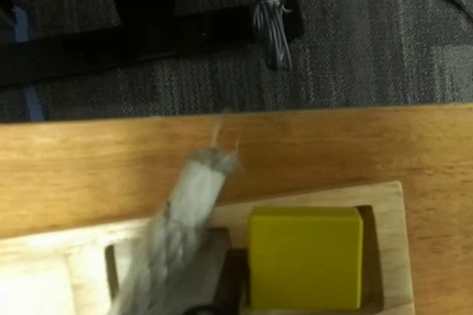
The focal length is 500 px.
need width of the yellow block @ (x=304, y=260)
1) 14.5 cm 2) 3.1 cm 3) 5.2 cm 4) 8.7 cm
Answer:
2
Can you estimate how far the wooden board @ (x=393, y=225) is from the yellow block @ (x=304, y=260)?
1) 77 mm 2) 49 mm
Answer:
2
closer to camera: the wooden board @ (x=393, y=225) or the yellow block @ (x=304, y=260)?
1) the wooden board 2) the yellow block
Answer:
2
